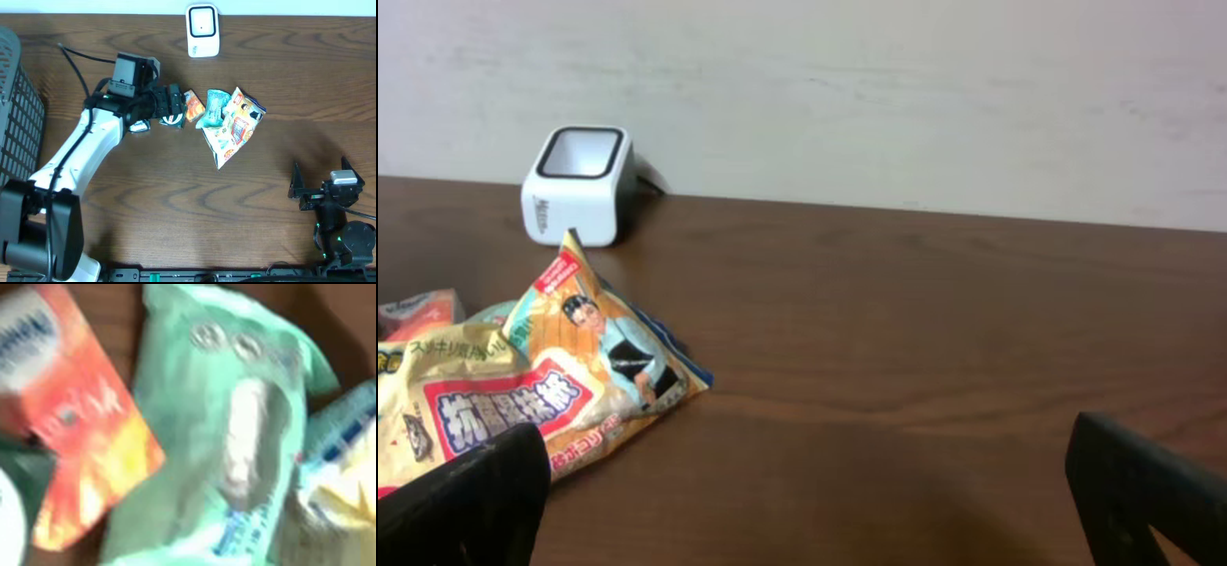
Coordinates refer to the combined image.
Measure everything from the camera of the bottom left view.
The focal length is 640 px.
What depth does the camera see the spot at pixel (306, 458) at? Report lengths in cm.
~23.5 centimeters

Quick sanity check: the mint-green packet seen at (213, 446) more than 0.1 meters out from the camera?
yes

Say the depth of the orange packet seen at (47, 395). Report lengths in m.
~0.188 meters

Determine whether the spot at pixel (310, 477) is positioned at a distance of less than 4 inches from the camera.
no

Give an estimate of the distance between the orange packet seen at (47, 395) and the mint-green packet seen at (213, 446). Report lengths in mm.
~60 millimeters

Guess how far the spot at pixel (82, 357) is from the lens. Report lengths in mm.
~194 millimeters

